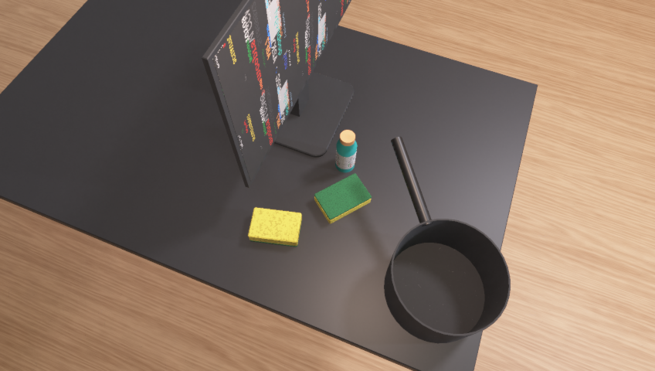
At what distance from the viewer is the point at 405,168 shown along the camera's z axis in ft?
2.63

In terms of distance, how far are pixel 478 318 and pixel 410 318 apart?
17.2cm

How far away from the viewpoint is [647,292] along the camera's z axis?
1.60 m

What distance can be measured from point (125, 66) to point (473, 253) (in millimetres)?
914

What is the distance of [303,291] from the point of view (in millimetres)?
830

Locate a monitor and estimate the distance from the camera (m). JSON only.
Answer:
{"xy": [274, 77], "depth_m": 0.735}

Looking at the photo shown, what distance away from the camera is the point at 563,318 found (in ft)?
5.11

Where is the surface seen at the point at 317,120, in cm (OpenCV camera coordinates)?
(-2.4, -14.9, 99.7)

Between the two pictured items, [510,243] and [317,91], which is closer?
[317,91]

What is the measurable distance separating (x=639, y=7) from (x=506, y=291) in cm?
233.2

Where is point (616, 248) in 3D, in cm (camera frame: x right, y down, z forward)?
(111.4, 24.2, 167.9)

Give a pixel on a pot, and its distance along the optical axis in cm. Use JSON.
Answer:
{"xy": [443, 273], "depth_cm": 84.6}

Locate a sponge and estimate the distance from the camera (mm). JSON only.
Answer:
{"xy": [275, 227], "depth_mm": 855}

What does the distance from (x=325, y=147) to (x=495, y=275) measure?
433mm

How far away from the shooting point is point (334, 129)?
0.99m

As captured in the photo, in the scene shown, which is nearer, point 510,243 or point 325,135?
point 325,135

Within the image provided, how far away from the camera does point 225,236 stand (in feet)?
2.88

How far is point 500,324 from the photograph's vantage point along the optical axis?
5.067 ft

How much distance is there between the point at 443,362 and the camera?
30.56 inches

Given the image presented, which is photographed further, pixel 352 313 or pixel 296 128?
pixel 296 128
